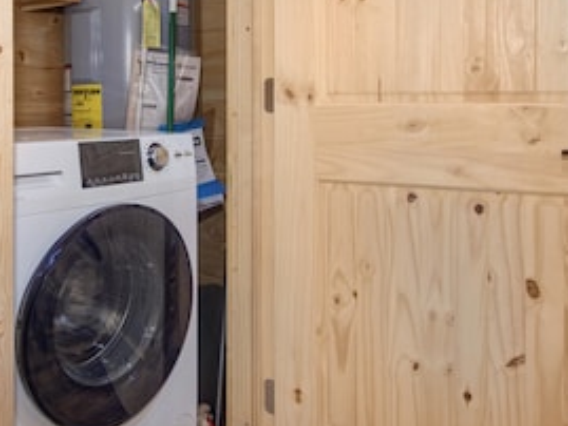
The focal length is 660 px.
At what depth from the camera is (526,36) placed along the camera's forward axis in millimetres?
1394

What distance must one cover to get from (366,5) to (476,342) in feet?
2.64

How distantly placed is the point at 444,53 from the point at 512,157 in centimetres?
27

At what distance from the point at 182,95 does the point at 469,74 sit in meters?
0.95

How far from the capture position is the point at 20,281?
1.26 m

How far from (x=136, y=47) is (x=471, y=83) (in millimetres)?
1002

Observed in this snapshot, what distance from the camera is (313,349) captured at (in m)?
1.66

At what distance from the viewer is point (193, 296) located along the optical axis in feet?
5.61

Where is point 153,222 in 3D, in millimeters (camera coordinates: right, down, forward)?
(-319, 20, 1576)

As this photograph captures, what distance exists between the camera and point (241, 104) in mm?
1707

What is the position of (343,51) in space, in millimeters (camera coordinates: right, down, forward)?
(141, -393, 1567)

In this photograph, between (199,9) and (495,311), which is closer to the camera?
(495,311)

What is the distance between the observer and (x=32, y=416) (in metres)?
1.32

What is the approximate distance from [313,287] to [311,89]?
49 cm

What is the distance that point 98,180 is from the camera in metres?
1.42

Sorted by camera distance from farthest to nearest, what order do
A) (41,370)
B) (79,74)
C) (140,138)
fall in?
(79,74), (140,138), (41,370)

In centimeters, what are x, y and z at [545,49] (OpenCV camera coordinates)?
(54, -35, 138)

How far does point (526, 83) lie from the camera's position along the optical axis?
1406 millimetres

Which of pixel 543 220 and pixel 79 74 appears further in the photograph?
pixel 79 74

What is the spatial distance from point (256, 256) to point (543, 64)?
823mm

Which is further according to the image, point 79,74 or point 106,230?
point 79,74

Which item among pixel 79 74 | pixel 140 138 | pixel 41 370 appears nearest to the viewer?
pixel 41 370

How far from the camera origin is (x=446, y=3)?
1452 millimetres
